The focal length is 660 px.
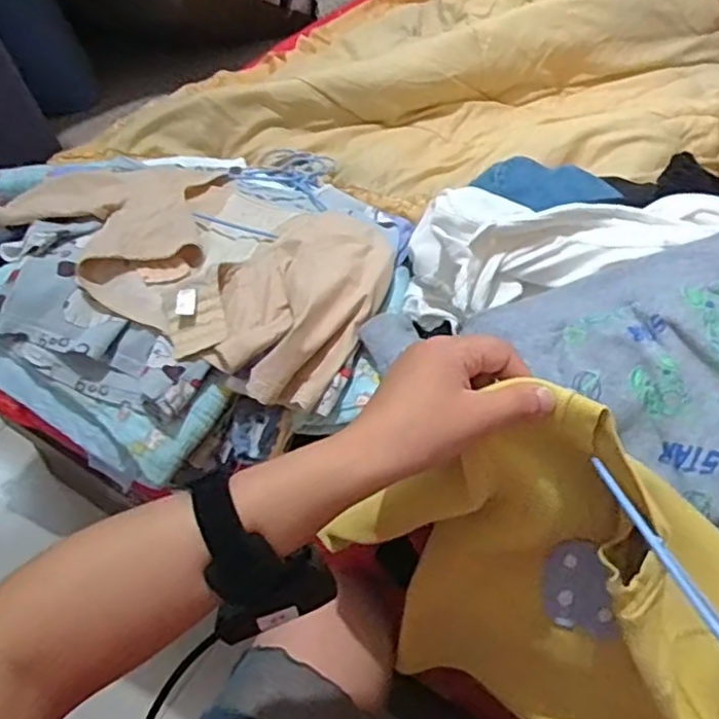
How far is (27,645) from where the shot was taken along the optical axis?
320 mm

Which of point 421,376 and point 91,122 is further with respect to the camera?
point 91,122

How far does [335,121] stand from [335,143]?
0.034 m

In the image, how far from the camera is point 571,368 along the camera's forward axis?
523 mm

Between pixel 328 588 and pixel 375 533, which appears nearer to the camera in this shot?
pixel 328 588

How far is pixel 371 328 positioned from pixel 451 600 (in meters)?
0.235

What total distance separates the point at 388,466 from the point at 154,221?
1.569 feet

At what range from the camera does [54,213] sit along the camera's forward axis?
0.743 metres

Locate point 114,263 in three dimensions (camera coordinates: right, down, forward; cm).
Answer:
(-24.6, -9.8, 65.8)

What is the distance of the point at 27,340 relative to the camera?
2.149ft

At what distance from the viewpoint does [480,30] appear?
1047mm

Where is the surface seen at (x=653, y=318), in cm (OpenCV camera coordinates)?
(22.7, -3.3, 51.4)

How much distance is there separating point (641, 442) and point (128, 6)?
1.219m

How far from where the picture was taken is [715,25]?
1242 millimetres

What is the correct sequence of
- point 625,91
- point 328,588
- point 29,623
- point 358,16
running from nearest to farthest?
point 29,623, point 328,588, point 625,91, point 358,16

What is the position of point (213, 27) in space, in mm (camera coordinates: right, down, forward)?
(-294, -671, 1286)

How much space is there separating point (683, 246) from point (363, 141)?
614 millimetres

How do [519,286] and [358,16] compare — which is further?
[358,16]

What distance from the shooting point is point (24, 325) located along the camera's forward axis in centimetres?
65.9

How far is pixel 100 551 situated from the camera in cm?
34.3

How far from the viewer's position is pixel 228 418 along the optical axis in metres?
0.640

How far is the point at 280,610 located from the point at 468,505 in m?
0.138

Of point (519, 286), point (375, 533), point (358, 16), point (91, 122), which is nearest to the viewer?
point (375, 533)
